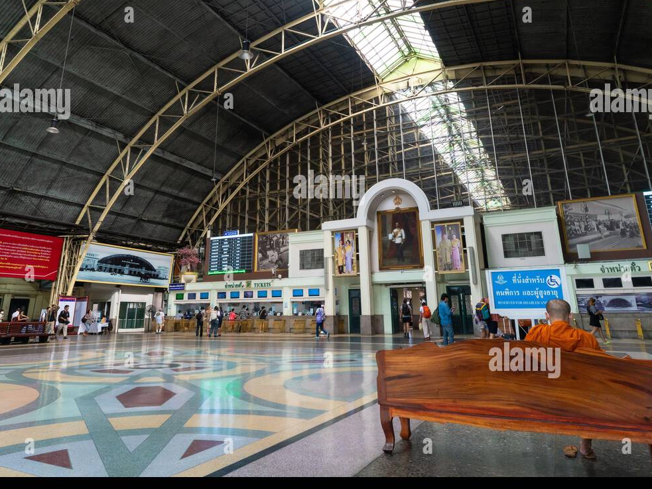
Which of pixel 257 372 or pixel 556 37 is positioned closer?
pixel 257 372

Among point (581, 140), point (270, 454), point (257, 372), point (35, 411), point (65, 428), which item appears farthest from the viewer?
point (581, 140)

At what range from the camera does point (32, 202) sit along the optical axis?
23.3 m

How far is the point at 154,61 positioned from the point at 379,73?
52.6 feet

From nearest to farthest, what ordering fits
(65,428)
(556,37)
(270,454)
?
(270,454)
(65,428)
(556,37)

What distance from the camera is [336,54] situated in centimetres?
2457

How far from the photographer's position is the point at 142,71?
21367 mm

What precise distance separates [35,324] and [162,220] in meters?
14.7

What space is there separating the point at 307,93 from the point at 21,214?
20.0 metres

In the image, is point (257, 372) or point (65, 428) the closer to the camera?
point (65, 428)

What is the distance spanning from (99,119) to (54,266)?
9823 millimetres

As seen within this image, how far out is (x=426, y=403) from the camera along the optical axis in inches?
114

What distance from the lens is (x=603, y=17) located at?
17.6 metres

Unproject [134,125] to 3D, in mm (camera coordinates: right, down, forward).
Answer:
(-12190, -7600, 24060)

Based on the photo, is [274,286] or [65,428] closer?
[65,428]

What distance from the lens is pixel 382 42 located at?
25.9 m

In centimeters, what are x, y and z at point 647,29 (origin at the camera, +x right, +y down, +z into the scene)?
(1497, -1003, 1713)

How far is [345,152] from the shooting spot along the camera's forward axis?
30.8 metres

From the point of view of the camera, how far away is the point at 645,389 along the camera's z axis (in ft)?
7.28

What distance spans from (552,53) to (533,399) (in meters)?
26.1

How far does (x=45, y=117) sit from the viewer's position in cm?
2090

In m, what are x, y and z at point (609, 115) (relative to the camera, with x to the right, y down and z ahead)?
(17.29, -7.87, 22.75)

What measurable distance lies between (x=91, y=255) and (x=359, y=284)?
61.3 ft
